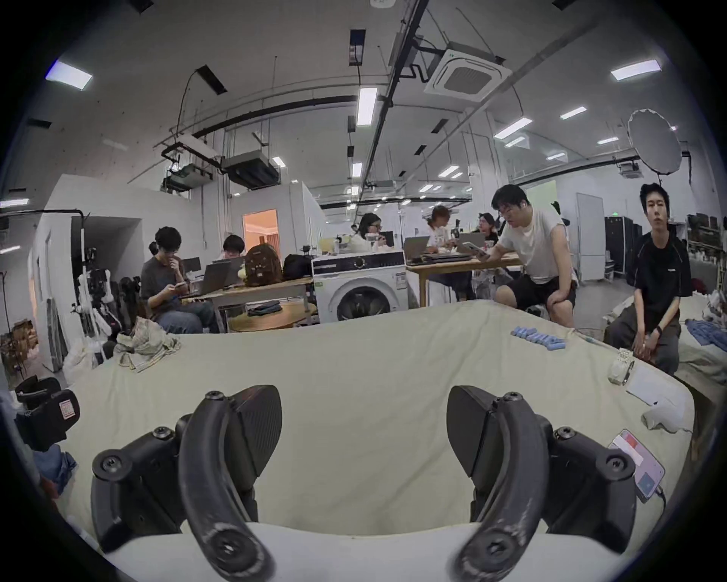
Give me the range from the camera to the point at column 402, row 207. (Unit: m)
7.522
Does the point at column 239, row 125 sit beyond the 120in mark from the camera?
Yes.
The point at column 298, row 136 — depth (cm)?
551.9
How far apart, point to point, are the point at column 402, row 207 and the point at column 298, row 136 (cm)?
442.2
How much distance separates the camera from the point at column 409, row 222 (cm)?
755.4
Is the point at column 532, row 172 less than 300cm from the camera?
No.
